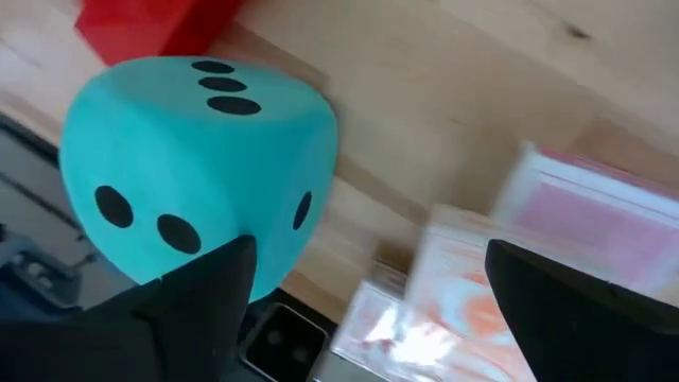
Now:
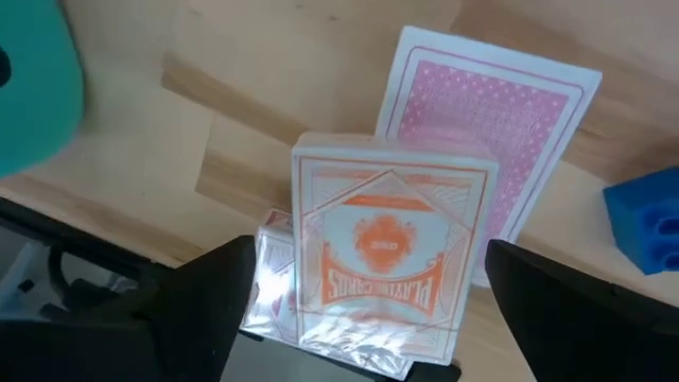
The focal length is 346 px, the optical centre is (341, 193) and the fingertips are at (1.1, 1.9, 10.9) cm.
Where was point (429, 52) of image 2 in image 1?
[549, 176]
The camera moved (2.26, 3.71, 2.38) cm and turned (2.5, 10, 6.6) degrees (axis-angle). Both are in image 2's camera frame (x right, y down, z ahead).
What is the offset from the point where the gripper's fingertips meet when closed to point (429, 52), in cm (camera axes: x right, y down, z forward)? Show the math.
Match in image 1: (549, 176)
Lens distortion: small
Corrected for the turn = (549, 176) rotated by (-2.5, -10, -6.6) degrees = (472, 173)
Shift in y = 173 - 52 = 121 px
Pixels from centre = 173 - 193 = -20 px
Depth = (focal length × move down - pixels from centre × move ahead) / shift = (346 × 3.71 - (-20) × 2.38) / 121 = (1283.66 - (-47.6)) / 121 = 1331.26 / 121 = 11.0 cm
Right of the camera = (x - centre x) × depth / focal length = (429 - 341) × 11.0 / 346 = 2.8 cm
Down from the camera = (y - centre y) × depth / focal length = (52 - 193) × 11.0 / 346 = -4.5 cm
Offset = (right, down, depth) - fingertips = (2.8, -4.5, 11.0) - (1.1, 1.9, 10.9) = (1.7, -6.4, 0.1) cm
Between the fingers? no
